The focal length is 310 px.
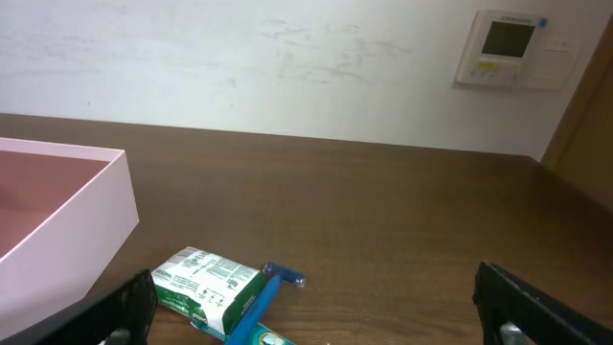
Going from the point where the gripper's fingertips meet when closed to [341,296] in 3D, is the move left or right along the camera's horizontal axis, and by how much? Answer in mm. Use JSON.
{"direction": "right", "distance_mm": 37}

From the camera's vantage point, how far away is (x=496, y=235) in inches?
16.38

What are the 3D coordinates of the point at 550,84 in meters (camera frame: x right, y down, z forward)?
(0.479, -0.168, 0.598)

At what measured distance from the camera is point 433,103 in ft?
1.995

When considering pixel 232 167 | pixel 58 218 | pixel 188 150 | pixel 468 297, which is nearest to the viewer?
pixel 468 297

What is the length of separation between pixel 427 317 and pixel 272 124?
17.22 inches

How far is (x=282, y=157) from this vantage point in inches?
21.41

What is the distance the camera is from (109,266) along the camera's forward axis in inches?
11.81

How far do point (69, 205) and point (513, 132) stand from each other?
75.6 centimetres

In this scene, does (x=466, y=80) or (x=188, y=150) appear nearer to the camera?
(x=188, y=150)

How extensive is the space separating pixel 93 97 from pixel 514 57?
77.9 cm

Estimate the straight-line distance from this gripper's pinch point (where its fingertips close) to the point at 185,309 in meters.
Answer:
0.193

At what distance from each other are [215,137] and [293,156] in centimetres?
15.7

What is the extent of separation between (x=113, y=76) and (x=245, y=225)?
0.402 metres

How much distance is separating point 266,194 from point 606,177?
619 mm

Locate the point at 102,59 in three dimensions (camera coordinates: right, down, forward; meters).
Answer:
(-0.352, -0.195, 0.540)

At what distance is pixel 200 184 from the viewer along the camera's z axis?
44.3cm

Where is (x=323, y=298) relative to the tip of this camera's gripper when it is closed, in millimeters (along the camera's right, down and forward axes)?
(19, 86, 200)

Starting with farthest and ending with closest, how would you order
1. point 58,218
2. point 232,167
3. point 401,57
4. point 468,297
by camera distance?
point 401,57 > point 232,167 > point 58,218 > point 468,297

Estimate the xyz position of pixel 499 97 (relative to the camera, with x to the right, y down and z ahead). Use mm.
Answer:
(386, -146, 607)

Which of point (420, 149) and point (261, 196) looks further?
point (420, 149)

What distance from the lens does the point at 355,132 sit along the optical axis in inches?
24.92

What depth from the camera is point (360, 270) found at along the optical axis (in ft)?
1.087

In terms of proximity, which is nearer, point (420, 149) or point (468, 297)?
point (468, 297)

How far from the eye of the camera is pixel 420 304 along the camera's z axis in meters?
0.301

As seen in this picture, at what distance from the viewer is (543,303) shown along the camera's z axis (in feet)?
0.214

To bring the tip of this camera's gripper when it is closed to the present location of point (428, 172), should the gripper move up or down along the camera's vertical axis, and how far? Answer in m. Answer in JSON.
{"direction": "up", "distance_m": 0.034}
